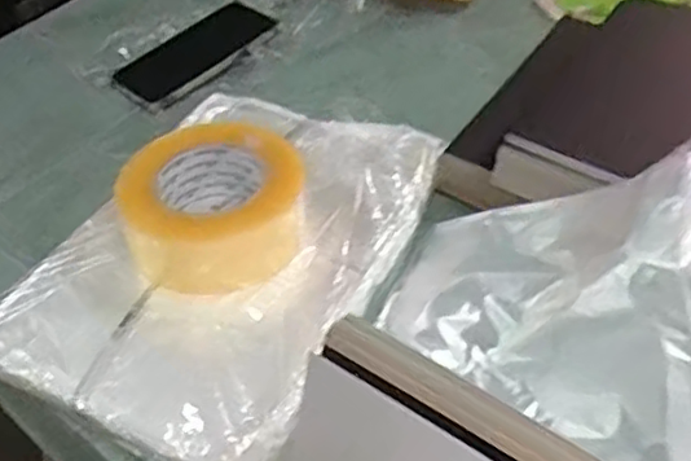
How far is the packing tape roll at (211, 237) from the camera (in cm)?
53.8
